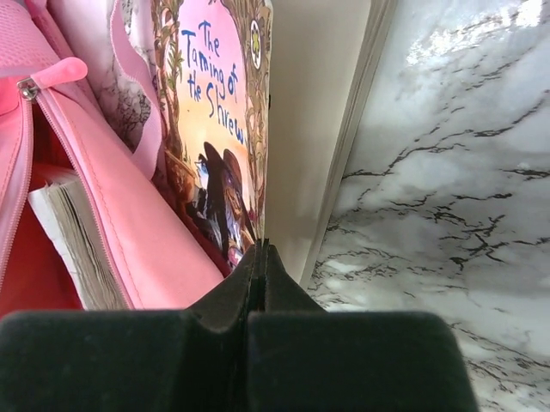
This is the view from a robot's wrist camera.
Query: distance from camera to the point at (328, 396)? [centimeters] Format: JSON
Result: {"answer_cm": 3.0}
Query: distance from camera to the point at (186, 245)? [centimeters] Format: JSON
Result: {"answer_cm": 20.6}
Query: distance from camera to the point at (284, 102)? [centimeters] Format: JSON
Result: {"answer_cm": 14.6}
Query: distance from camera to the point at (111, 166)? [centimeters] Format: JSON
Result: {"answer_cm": 20.2}
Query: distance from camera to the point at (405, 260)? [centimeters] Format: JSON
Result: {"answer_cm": 13.7}
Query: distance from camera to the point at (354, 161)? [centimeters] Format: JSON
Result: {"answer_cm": 13.4}
